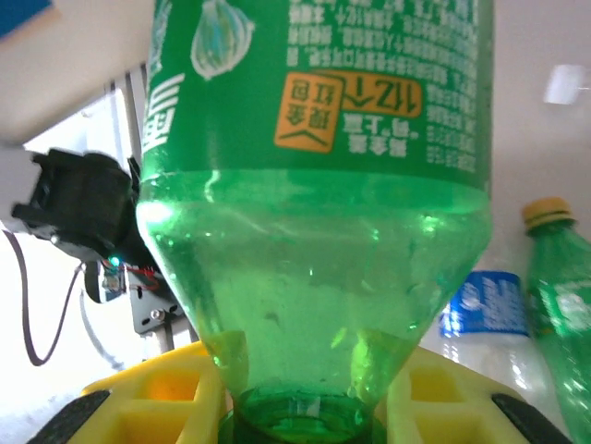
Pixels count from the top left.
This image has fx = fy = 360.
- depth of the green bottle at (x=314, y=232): 4 cm
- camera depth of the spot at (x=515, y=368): 23 cm
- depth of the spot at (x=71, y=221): 29 cm
